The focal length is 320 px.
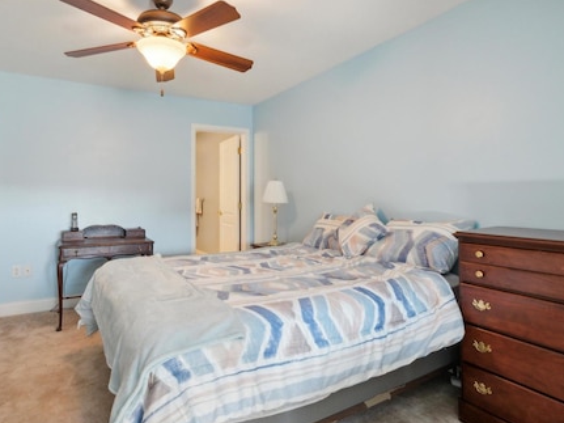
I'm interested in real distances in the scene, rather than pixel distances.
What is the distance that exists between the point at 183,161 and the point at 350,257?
2587 millimetres

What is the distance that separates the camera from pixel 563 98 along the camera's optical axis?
2.02 meters

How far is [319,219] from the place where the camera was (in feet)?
11.0

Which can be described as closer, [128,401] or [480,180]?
[128,401]

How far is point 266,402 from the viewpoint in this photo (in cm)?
132

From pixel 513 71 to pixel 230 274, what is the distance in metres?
2.21

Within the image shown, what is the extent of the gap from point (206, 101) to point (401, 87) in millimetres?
2544

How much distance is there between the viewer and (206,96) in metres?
4.03

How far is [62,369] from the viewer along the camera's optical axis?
84.7 inches

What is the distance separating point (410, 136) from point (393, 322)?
164 centimetres

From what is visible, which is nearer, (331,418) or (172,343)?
(172,343)

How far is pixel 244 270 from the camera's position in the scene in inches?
86.9

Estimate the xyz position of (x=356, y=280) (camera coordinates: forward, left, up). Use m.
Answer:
(1.99, -0.41, -0.40)

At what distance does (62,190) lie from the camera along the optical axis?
10.8 ft

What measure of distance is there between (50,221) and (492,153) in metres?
4.11

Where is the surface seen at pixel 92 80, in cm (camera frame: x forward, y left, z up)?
(324, 216, 148)

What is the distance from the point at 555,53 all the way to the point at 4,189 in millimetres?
4652

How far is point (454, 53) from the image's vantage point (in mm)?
2451

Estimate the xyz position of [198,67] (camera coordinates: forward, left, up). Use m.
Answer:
(3.06, 0.87, 1.47)

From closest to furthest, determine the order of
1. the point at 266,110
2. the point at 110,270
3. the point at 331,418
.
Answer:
1. the point at 331,418
2. the point at 110,270
3. the point at 266,110

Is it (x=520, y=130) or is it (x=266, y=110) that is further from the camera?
(x=266, y=110)

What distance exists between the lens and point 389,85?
2.88 m

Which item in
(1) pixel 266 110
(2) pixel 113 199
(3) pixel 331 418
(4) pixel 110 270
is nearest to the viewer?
(3) pixel 331 418
